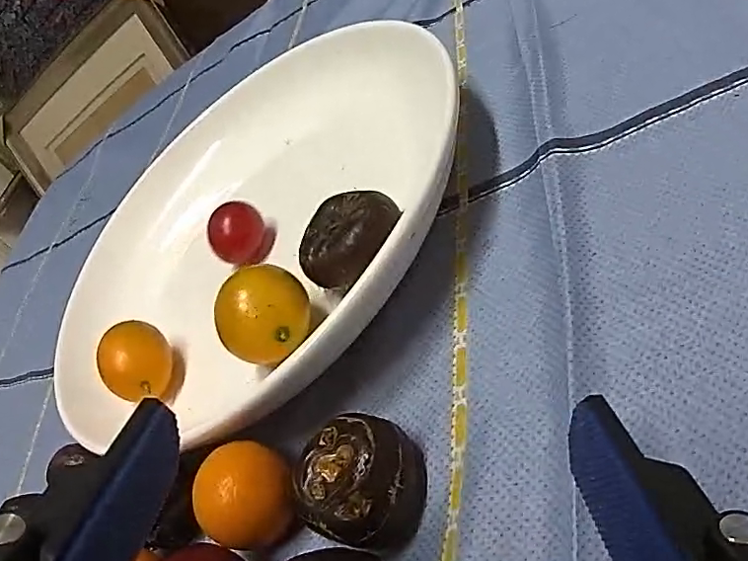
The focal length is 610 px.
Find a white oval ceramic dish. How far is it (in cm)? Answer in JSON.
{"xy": [363, 105], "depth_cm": 32.1}
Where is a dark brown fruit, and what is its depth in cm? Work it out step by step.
Location: (352, 225)
Opposite edges: (313, 280), (374, 191)
Size in pixels = √((374 − 313)² + (280 − 191)²) = 108 px
True size ≈ 3.9 cm
Distance from the camera = focal length × true size ÷ size in pixels = 610 × 3.9 ÷ 108 = 22.0 cm
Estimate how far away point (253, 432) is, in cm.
22.9
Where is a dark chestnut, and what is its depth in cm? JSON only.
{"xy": [358, 479], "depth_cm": 16.3}
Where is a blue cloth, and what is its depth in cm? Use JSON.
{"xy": [698, 243], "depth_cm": 16.5}
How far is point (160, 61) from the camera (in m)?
1.213
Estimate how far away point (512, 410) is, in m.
0.172
